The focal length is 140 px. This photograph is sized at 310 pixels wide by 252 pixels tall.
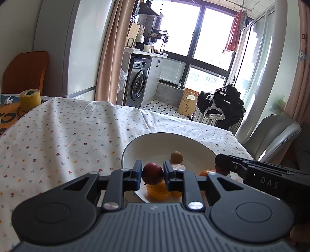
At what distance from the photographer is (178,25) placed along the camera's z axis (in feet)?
7.360

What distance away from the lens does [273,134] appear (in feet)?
2.734

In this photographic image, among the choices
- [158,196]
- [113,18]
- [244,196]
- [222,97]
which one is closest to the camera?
[244,196]

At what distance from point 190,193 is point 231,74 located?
275.0 centimetres

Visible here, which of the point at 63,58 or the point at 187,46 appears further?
the point at 187,46

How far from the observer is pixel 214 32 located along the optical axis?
2038mm

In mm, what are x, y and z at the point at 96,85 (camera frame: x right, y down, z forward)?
(-467, -366, 1094)

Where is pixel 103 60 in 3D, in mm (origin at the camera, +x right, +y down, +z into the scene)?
(-402, -548, 1011)

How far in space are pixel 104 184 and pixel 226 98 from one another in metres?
1.223

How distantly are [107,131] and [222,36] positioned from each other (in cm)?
273.7

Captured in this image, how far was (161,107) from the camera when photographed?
256.5 centimetres

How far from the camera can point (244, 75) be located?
5.265 feet

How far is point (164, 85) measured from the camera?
8.943ft

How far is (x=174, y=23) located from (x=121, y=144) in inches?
114.47

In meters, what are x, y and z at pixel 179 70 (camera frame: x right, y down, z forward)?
(0.516, -1.160, 2.646)

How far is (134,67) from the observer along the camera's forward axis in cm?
155.9

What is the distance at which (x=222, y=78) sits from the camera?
2.400 metres

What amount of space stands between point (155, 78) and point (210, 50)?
3.899 ft

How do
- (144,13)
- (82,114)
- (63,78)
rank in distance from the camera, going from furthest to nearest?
1. (144,13)
2. (63,78)
3. (82,114)

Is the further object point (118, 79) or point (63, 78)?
point (118, 79)

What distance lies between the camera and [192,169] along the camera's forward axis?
0.285 m

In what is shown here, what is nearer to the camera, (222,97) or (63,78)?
(63,78)

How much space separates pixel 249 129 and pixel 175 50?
2117 mm
